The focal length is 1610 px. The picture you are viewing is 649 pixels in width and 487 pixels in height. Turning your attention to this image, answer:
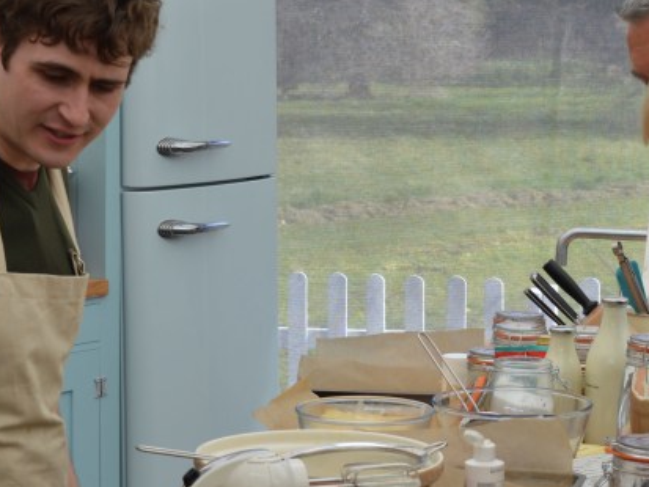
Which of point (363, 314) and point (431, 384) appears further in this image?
point (363, 314)

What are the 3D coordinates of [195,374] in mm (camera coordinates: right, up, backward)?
(-378, -387, -4809)

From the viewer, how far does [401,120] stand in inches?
223

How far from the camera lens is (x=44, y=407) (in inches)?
82.7

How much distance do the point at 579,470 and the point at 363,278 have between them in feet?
11.7

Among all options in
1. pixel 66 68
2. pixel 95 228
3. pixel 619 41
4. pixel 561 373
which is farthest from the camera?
pixel 619 41

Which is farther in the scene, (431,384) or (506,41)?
(506,41)

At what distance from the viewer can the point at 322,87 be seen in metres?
5.71

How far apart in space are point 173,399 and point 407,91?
151cm

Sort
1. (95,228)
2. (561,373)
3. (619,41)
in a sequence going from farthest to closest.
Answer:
1. (619,41)
2. (95,228)
3. (561,373)

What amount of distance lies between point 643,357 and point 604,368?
284mm

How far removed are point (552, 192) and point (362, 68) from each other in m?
0.80

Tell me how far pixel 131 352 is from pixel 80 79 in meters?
2.79

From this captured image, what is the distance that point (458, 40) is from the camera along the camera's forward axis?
18.3ft

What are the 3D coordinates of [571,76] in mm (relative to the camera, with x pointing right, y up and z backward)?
(856, 582, -5550)

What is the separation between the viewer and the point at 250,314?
16.2 ft

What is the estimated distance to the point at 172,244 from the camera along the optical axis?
15.5 ft

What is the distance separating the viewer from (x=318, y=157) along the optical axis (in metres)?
5.74

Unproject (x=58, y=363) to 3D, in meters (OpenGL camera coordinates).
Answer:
(-0.34, -0.16, -2.14)

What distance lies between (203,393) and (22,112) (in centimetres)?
291

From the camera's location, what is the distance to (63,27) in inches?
75.8

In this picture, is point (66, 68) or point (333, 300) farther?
point (333, 300)

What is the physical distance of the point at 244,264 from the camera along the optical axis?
16.1ft
